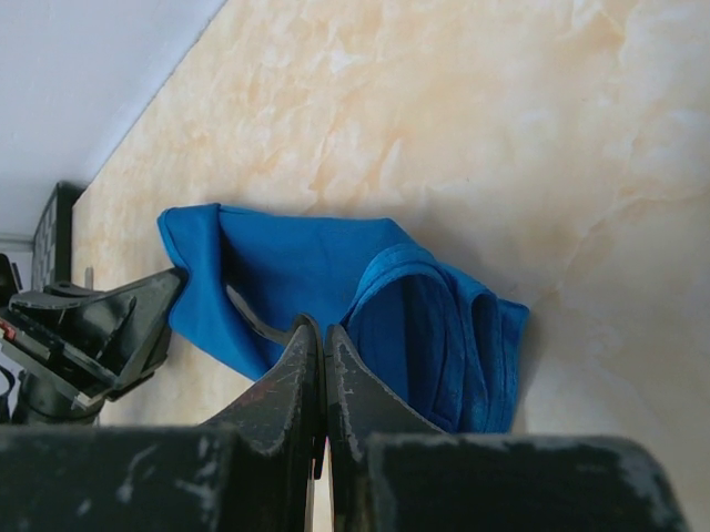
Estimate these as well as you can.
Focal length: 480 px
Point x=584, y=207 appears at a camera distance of 14 centimeters.
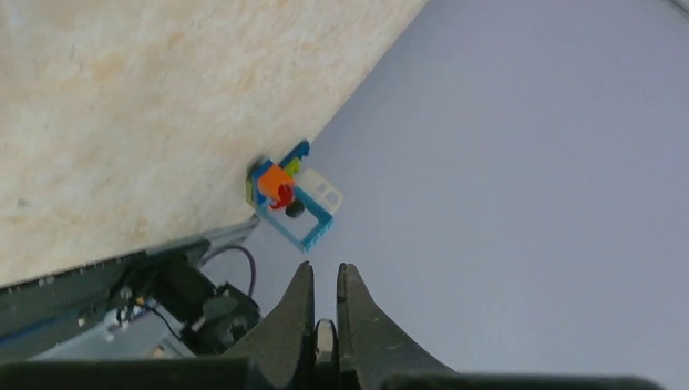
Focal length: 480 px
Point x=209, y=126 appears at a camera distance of 42 centimeters.
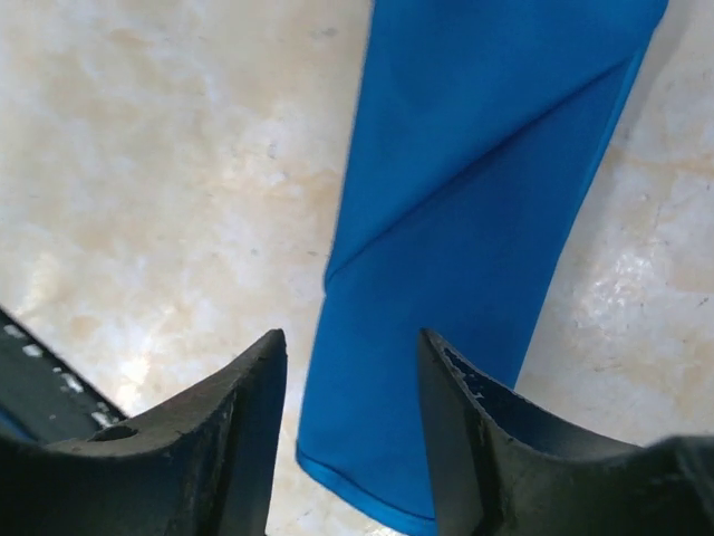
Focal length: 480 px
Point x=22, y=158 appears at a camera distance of 26 centimeters.
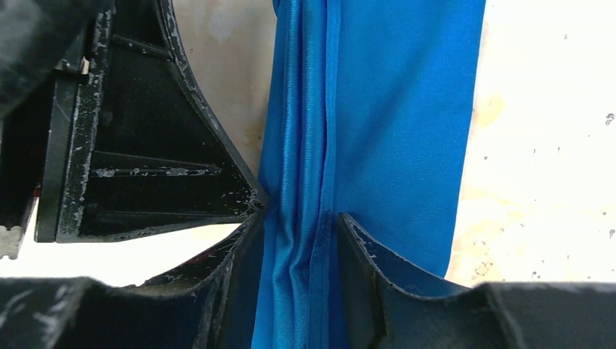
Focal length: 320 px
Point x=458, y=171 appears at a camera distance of 15 centimeters.
